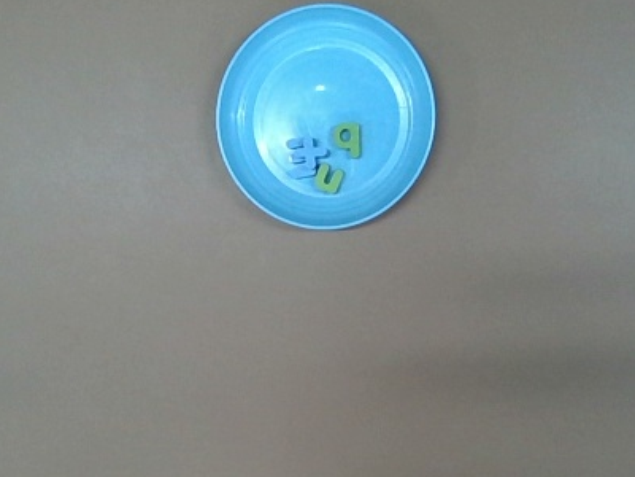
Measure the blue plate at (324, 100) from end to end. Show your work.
True span ~ 19.8 cm
Edges: (325, 5), (325, 228)
Span in the image = 228 - 5 = 223 px
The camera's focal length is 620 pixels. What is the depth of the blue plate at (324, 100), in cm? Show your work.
Distance from the camera = focal length * true span / span in the image = 620 * 19.8 / 223 = 55.0 cm
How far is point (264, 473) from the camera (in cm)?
64.1
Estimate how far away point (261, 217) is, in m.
0.60
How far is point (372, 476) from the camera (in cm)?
63.3
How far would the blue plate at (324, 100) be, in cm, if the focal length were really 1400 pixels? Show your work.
Distance from the camera = focal length * true span / span in the image = 1400 * 19.8 / 223 = 124.3 cm
